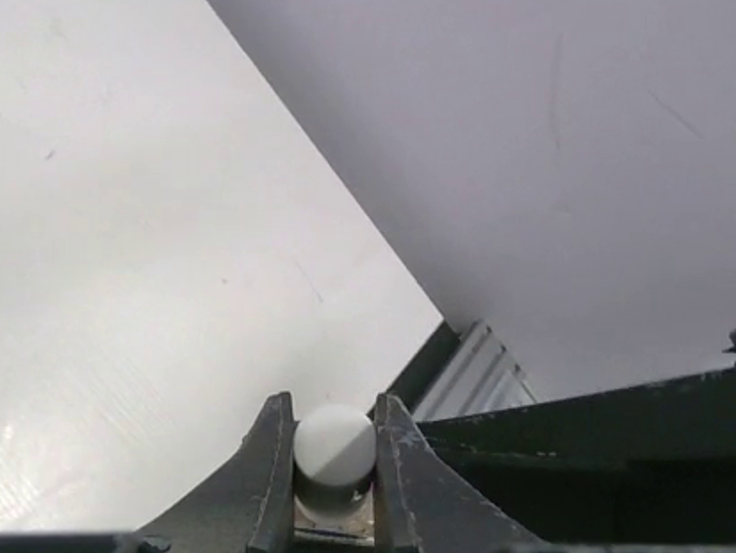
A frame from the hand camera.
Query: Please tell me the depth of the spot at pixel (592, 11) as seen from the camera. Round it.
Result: ~64 centimeters
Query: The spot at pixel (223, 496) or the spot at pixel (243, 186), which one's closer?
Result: the spot at pixel (223, 496)
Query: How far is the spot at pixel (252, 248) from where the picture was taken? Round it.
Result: ~66 centimeters
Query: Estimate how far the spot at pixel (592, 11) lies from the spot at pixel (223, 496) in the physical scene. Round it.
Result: ~65 centimeters
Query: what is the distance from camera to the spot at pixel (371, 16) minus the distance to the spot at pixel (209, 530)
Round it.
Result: ~67 centimeters
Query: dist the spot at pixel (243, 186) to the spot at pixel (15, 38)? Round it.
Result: ~23 centimeters
